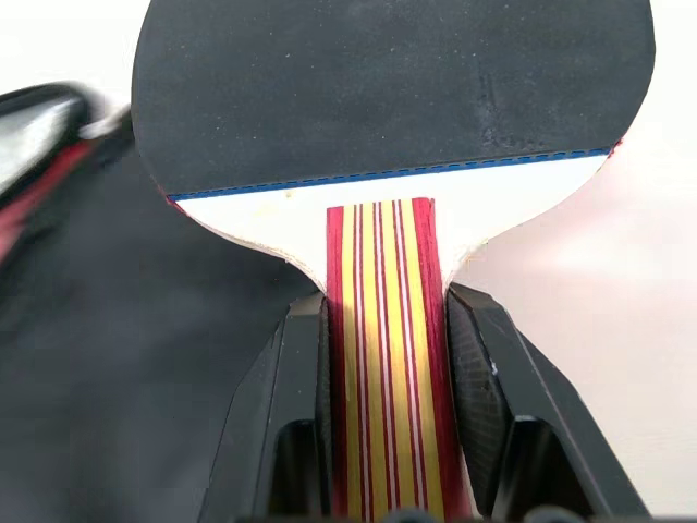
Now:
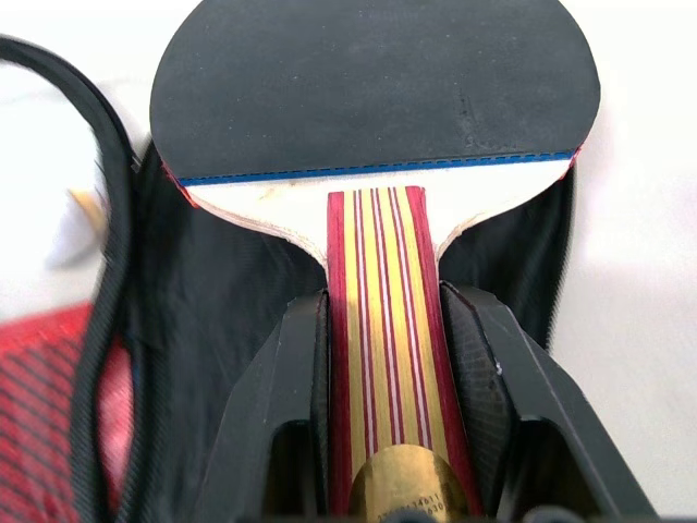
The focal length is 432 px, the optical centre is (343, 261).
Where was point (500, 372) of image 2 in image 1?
on the gripper
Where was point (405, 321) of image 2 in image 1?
moved
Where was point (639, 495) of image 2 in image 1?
on the gripper
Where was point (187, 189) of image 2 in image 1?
moved
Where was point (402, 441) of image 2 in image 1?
moved
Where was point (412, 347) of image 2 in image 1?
moved
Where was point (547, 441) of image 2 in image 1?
on the gripper
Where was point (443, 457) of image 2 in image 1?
moved
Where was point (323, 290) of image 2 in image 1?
on the gripper
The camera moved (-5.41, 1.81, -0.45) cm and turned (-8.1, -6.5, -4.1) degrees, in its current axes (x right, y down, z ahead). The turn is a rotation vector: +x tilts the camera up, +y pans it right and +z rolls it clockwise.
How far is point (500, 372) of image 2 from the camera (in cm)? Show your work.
Match in image 1: it moves with the camera, so can't triangulate
Estimated depth ≈ 6.3 cm
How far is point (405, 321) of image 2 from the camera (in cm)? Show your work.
Match in image 1: it moved, so can't triangulate
Estimated depth ≈ 8.5 cm
